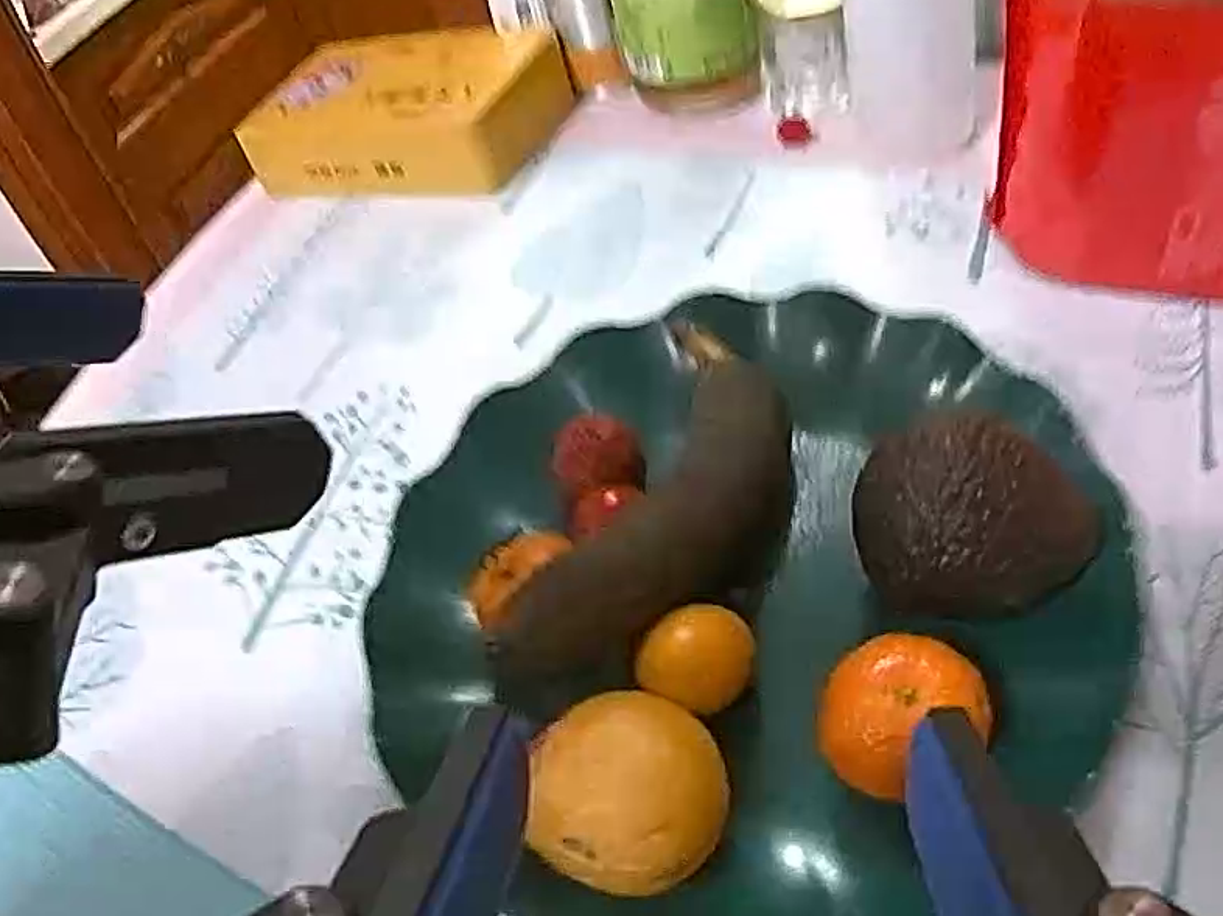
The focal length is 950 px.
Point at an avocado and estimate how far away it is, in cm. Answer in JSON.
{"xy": [971, 517], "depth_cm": 25.3}
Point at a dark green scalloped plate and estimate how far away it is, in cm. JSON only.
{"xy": [1088, 657], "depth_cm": 25.7}
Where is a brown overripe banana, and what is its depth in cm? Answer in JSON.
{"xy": [668, 517], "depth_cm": 27.6}
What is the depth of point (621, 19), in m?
0.45
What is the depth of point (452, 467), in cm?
33.2
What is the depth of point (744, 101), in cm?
49.0
